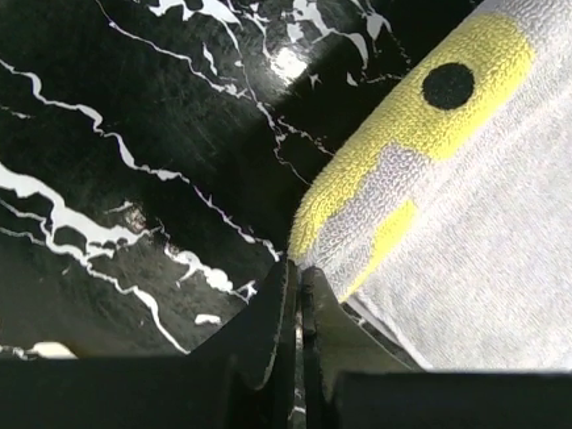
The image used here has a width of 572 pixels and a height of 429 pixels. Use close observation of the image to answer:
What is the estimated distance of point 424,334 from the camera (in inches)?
9.64

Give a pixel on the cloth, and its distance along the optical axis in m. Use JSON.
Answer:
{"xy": [570, 159], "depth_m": 0.234}

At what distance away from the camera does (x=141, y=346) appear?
231 mm

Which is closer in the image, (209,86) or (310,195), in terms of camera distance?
(310,195)

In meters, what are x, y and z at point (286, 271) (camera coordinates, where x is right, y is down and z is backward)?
(0.000, 0.015, -0.135)

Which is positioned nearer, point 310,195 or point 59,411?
point 59,411

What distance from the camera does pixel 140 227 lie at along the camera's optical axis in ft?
0.709

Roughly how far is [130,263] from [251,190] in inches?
2.36

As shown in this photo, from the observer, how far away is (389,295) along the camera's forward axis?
0.772 feet

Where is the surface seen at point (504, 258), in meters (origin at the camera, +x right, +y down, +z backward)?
(0.106, 0.021, -0.244)

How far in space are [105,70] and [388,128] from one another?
0.116 metres

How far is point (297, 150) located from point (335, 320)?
0.130 metres

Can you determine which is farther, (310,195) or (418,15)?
(418,15)

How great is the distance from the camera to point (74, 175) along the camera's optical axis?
0.674 feet

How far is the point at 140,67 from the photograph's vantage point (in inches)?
7.83

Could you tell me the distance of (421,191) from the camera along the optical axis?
0.146 meters

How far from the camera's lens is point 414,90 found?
141mm

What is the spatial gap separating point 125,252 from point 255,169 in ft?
0.212
